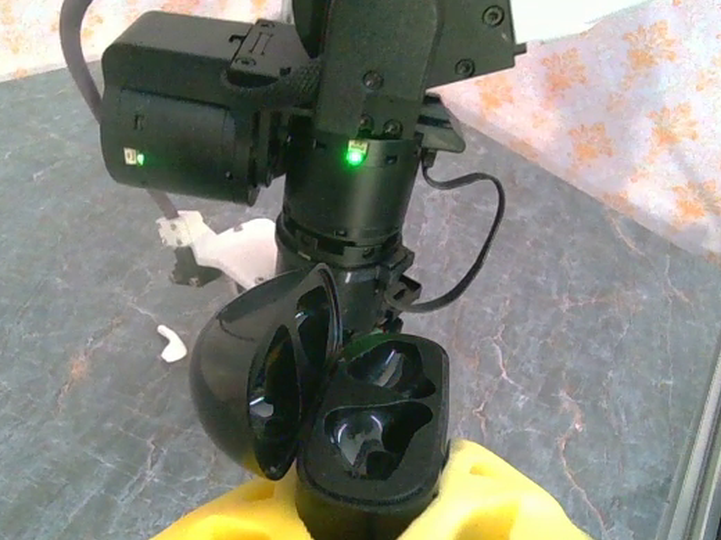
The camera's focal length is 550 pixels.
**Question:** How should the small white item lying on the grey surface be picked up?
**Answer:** Grip it gently and lightly, since it is small and could slip or be damaged.

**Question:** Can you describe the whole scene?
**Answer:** A black robotic arm with glowing green lights stands over a grey, marble-patterned surface, and yellow gripper fingers hold an open black case in the foreground. A small white earbud lies on the surface to the left. Pale fabric with an orange floral pattern runs along the back.

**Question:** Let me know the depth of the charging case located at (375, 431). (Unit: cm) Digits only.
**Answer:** 8.6

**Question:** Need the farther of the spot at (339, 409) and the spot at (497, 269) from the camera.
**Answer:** spot at (497, 269)

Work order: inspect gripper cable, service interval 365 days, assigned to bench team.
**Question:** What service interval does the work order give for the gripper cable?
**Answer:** The service interval is 365 days.

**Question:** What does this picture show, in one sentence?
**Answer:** A yellow gripper holds an open black earbud case in front of a black robotic arm, with a small white earbud lying on a grey surface.

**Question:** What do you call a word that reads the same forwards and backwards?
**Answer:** A palindrome

